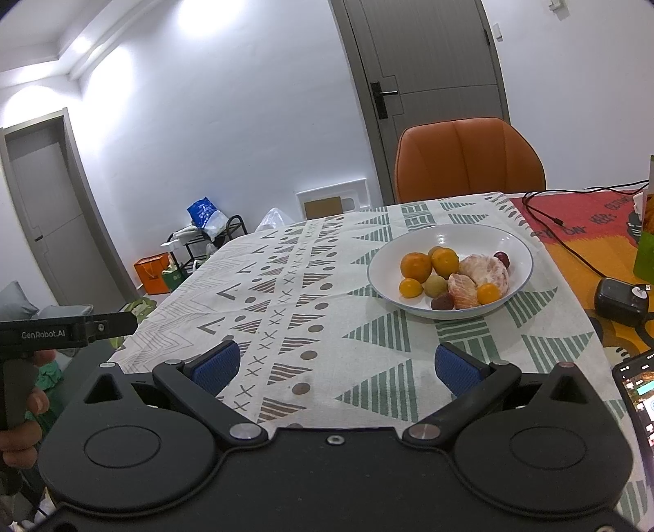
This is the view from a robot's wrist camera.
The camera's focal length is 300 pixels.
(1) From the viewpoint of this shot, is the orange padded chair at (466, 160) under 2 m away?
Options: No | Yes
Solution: Yes
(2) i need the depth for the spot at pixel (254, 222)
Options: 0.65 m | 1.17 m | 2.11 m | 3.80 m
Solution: 2.11 m
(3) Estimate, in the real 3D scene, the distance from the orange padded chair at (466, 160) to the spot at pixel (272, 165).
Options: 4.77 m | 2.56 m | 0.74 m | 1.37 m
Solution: 1.37 m
